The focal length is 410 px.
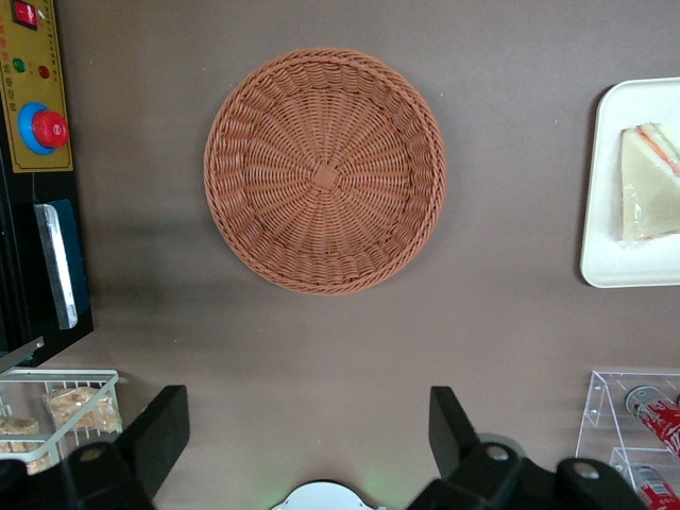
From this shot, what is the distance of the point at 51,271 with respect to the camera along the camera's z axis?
475 mm

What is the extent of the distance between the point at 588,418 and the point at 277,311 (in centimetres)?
50.5

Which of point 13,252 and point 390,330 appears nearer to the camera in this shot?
point 13,252

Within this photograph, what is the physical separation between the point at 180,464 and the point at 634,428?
736mm

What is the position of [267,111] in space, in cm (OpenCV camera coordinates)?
(-9.5, -18.8, 51.7)

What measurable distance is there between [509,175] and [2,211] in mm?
589

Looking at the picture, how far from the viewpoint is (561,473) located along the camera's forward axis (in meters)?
0.096

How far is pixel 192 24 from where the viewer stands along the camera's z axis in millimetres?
501

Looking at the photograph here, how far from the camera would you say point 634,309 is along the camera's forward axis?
58.1cm

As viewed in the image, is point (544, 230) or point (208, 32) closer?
point (208, 32)

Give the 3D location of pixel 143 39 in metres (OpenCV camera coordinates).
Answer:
(-0.247, -0.274, 0.509)

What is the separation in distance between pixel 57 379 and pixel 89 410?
71mm

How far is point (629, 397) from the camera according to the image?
0.617 m

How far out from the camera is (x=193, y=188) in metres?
0.559

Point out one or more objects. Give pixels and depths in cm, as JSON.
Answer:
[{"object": "tray", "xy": [627, 267], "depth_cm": 56.0}, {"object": "basket", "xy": [324, 171], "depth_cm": 53.2}]

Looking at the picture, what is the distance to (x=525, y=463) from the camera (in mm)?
107

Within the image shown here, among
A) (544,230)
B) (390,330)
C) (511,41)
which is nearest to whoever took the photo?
(511,41)

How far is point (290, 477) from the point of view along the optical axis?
0.693 m
